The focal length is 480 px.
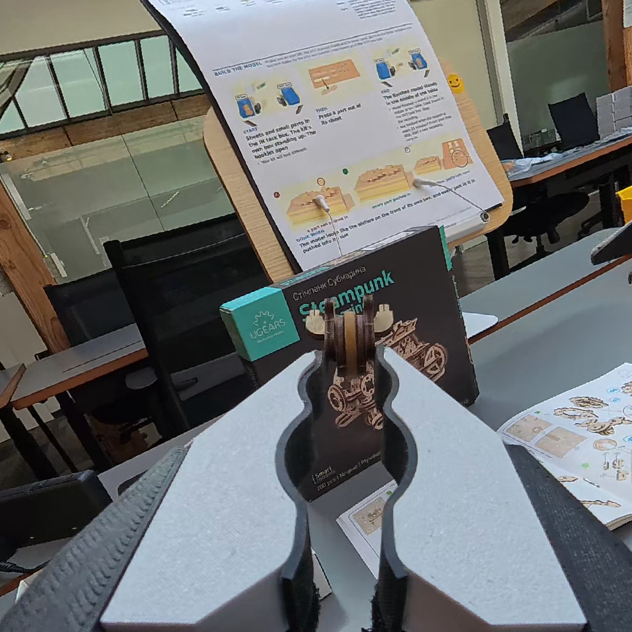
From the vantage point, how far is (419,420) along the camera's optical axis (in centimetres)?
9.8

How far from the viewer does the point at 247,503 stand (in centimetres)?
7.9

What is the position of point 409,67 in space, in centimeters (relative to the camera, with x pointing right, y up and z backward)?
(11.8, 28.5, -62.4)

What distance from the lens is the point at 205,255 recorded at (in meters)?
1.329

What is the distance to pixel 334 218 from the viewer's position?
0.551 metres

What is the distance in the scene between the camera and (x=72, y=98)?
13.566 ft

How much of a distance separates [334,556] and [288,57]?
52.5 centimetres

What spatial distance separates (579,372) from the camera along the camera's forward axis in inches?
17.01

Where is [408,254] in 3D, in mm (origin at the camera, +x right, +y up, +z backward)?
(78, 44, -397)

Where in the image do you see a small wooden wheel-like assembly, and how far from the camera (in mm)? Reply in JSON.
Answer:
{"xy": [346, 330], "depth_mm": 141}

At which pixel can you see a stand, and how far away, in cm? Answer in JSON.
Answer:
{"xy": [233, 181], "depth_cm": 53.8}

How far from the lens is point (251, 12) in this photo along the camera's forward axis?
60.7 cm

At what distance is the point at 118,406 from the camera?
5.958 feet
